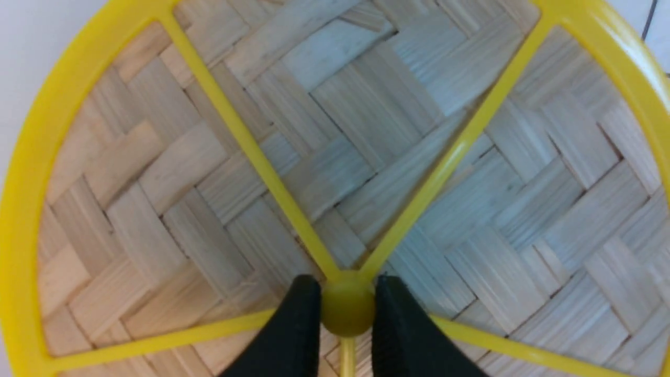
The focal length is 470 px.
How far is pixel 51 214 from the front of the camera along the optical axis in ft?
0.430

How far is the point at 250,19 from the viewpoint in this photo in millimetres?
128

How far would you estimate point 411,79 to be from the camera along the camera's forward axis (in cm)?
12.7

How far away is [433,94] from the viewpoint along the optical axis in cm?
12.8

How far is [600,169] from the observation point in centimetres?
12.9

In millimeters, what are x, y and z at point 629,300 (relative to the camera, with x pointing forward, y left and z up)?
(129, -79, -29)

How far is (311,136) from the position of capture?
0.127 metres

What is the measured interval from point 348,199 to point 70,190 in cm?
7.6

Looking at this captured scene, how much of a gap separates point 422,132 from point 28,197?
109mm

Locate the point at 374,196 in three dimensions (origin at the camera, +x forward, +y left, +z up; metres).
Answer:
(0.127, -0.010, 0.000)

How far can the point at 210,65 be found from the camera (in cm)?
12.8

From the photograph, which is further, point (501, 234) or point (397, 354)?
point (501, 234)

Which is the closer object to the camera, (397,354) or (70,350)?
(397,354)

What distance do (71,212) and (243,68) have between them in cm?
6.2

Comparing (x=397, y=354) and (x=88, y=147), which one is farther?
(x=88, y=147)

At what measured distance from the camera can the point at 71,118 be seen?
131 mm

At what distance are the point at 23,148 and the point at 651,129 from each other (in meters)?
0.169

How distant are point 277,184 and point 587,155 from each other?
3.31 inches

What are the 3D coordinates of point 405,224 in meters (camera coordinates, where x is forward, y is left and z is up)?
(0.127, -0.018, -0.008)

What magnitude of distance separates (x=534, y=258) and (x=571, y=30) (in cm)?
6.2

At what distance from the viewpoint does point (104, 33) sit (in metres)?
0.128
